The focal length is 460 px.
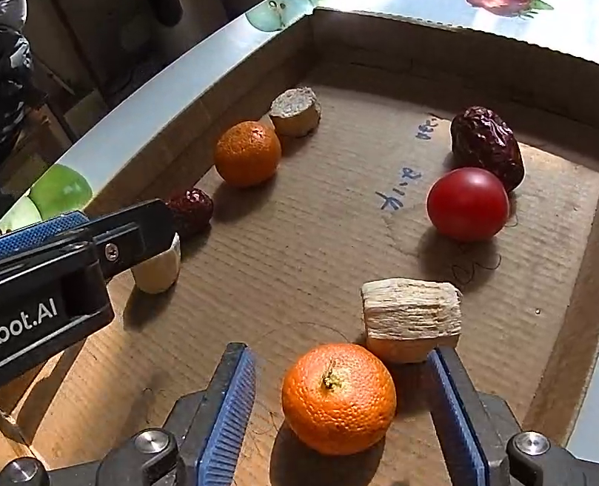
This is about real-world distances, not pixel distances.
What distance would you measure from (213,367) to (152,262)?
0.052m

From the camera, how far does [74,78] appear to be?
1699 millimetres

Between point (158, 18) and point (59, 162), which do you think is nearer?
point (59, 162)

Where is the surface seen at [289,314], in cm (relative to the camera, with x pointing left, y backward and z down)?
(0.4, -17.9, 2.8)

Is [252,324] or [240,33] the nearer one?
[252,324]

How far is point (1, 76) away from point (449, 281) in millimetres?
1076

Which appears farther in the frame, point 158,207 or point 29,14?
point 29,14

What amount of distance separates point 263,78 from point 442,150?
11.6 centimetres

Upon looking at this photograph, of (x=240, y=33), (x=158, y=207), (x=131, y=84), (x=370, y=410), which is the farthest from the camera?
(x=131, y=84)

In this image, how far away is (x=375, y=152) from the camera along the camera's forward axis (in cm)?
22.3

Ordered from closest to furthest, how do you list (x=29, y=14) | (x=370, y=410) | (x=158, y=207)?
(x=370, y=410)
(x=158, y=207)
(x=29, y=14)

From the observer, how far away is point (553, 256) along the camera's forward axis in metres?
0.166

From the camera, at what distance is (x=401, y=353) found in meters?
0.141

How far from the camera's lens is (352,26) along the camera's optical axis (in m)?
0.255

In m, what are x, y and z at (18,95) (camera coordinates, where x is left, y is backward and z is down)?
(0.704, -0.927, -0.356)

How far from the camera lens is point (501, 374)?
144mm

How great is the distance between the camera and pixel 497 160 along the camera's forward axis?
17.7 cm

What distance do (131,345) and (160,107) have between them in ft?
0.515

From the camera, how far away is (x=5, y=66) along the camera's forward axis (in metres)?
0.836

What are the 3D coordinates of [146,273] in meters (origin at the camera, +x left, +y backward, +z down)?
(0.067, -0.191, 0.013)

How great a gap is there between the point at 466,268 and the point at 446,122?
91 mm

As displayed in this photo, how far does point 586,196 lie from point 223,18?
6.480ft

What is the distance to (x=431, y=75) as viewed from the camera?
0.245m
